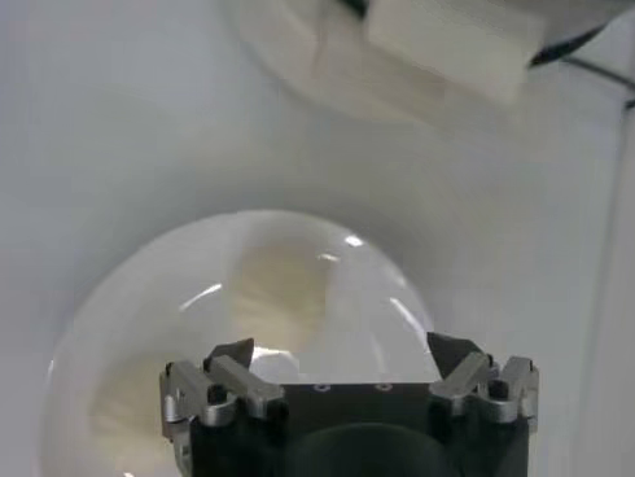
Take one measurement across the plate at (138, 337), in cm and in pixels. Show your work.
Actual size ≈ 27.7 cm
Edges: (45, 400), (398, 270)
Apparent size = sqrt((398 - 45)^2 + (400 - 270)^2) = 376 px
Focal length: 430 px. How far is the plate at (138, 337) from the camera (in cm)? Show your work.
Distance from the camera = focal length * actual size / apparent size = 430 * 27.7 / 376 = 31.7 cm
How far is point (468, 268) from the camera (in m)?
0.419
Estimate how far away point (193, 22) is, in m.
0.342
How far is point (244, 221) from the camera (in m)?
0.324
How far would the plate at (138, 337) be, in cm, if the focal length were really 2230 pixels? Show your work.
Distance from the camera = focal length * actual size / apparent size = 2230 * 27.7 / 376 = 164.3 cm
